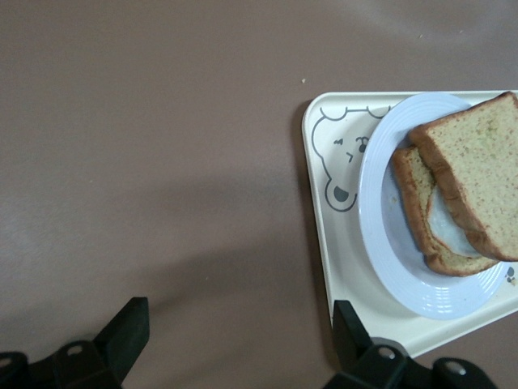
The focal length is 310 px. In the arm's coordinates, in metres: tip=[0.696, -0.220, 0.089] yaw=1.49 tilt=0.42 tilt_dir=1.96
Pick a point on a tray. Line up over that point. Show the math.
Tray: pixel (338, 119)
Going straight down, the gripper lands at: (205, 287)
Error right in the picture ≈ 0.129 m
Error up in the picture ≈ 0.150 m
Picture right, in the arm's axes = (cos(yaw), sin(yaw)) = (cos(1.49), sin(1.49)) = (0.081, 0.997)
Picture up, in the arm's axes = (-sin(yaw), cos(yaw)) = (-0.997, 0.081)
Move = error right × picture right + error up × picture up = 0.129 × (0.081, 0.997) + 0.150 × (-0.997, 0.081) = (-0.139, 0.141) m
Goal = tip + move = (0.696, -0.220) + (-0.139, 0.141) = (0.557, -0.079) m
Distance to move = √((-0.139)² + 0.141²) = 0.198 m
Lined up before the move (within 0.02 m)? 0.198 ≥ 0.02, so no
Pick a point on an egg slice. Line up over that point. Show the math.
Egg slice: pixel (447, 231)
Going straight down, the gripper lands at: (205, 287)
Error right in the picture ≈ 0.224 m
Error up in the picture ≈ 0.039 m
Picture right, in the arm's axes = (cos(yaw), sin(yaw)) = (cos(1.49), sin(1.49)) = (0.081, 0.997)
Picture up, in the arm's axes = (-sin(yaw), cos(yaw)) = (-0.997, 0.081)
Move = error right × picture right + error up × picture up = 0.224 × (0.081, 0.997) + 0.039 × (-0.997, 0.081) = (-0.021, 0.226) m
Goal = tip + move = (0.696, -0.220) + (-0.021, 0.226) = (0.675, 0.006) m
Distance to move = √((-0.021)² + 0.226²) = 0.227 m
Lined up before the move (within 0.02 m)? 0.227 ≥ 0.02, so no
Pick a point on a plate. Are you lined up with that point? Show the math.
Plate: pixel (435, 296)
Going straight down, the gripper lands at: (205, 287)
Error right in the picture ≈ 0.221 m
Error up in the picture ≈ -0.023 m
Picture right, in the arm's axes = (cos(yaw), sin(yaw)) = (cos(1.49), sin(1.49)) = (0.081, 0.997)
Picture up, in the arm's axes = (-sin(yaw), cos(yaw)) = (-0.997, 0.081)
Move = error right × picture right + error up × picture up = 0.221 × (0.081, 0.997) + (-0.023) × (-0.997, 0.081) = (0.041, 0.218) m
Goal = tip + move = (0.696, -0.220) + (0.041, 0.218) = (0.737, -0.002) m
Distance to move = √(0.041² + 0.218²) = 0.222 m
Lined up (within 0.02 m)? 0.222 ≥ 0.02, so no
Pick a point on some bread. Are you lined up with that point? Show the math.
Bread: pixel (468, 147)
Going straight down, the gripper lands at: (205, 287)
Error right in the picture ≈ 0.223 m
Error up in the picture ≈ 0.113 m
Picture right, in the arm's axes = (cos(yaw), sin(yaw)) = (cos(1.49), sin(1.49)) = (0.081, 0.997)
Picture up, in the arm's axes = (-sin(yaw), cos(yaw)) = (-0.997, 0.081)
Move = error right × picture right + error up × picture up = 0.223 × (0.081, 0.997) + 0.113 × (-0.997, 0.081) = (-0.095, 0.231) m
Goal = tip + move = (0.696, -0.220) + (-0.095, 0.231) = (0.601, 0.011) m
Distance to move = √((-0.095)² + 0.231²) = 0.250 m
Lined up (within 0.02 m)? 0.250 ≥ 0.02, so no
